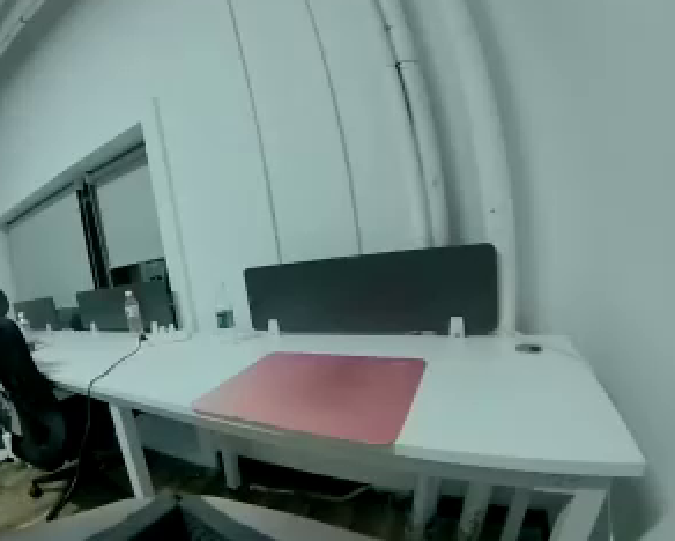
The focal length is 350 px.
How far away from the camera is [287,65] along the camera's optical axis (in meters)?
1.219

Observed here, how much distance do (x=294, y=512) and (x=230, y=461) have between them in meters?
0.364

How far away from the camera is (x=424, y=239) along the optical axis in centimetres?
108.5

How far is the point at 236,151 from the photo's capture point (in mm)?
1317

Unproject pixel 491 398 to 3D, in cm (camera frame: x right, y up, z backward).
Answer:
(30.2, -22.6, -67.0)

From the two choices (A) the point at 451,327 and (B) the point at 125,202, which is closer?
(A) the point at 451,327

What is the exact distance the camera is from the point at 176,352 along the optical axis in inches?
42.97

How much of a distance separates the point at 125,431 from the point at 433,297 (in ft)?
3.265

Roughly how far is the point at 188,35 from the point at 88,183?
3.656 ft

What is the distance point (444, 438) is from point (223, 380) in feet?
1.757

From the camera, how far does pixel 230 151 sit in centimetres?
132.5

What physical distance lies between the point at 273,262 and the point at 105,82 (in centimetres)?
133.3

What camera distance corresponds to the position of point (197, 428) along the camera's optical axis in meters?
1.499

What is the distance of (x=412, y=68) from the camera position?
1057 mm

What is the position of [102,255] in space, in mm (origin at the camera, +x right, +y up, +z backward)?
(-1412, 141, -1838)

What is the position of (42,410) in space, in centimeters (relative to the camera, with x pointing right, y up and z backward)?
(-104.2, -50.6, -89.1)

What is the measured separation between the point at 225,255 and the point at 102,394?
0.755m

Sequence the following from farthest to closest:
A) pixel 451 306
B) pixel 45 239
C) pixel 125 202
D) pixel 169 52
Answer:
pixel 45 239
pixel 125 202
pixel 169 52
pixel 451 306

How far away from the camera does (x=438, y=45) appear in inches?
42.16

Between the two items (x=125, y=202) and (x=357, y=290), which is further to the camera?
(x=125, y=202)

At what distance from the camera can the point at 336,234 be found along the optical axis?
125.6 centimetres

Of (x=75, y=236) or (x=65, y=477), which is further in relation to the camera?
(x=75, y=236)

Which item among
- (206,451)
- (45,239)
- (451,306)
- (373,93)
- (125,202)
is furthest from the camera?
(45,239)
